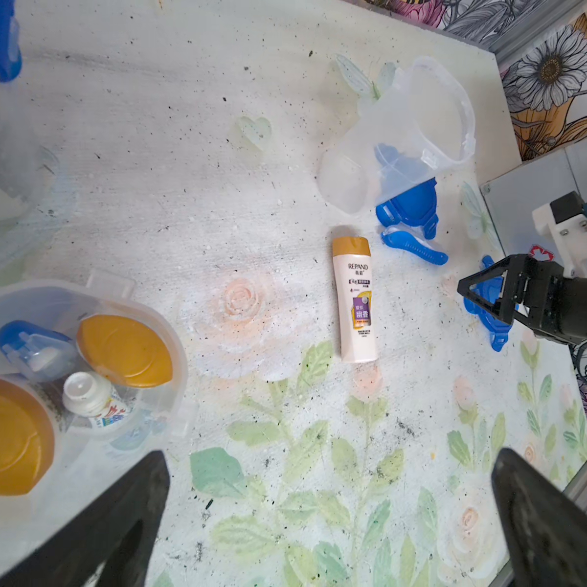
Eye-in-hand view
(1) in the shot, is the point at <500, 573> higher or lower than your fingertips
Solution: lower
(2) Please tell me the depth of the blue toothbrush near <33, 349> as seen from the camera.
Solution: about 13.3 cm
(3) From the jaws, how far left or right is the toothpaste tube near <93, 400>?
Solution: 10.8 cm left
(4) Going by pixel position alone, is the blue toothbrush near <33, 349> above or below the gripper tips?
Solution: above
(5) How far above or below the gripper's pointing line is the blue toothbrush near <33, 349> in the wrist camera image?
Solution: 0.6 cm up
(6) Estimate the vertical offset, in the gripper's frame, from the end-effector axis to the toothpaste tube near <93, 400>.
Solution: 2.3 cm down
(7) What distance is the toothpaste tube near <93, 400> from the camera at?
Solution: about 14.8 cm
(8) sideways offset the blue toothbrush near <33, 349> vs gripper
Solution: 12.2 cm left
